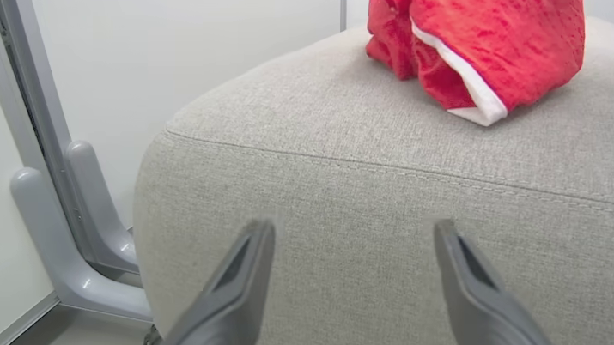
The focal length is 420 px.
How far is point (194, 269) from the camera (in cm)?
33.6
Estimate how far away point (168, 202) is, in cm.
33.0
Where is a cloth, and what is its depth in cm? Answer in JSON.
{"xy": [476, 16], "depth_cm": 27.8}
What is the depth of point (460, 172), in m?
0.263
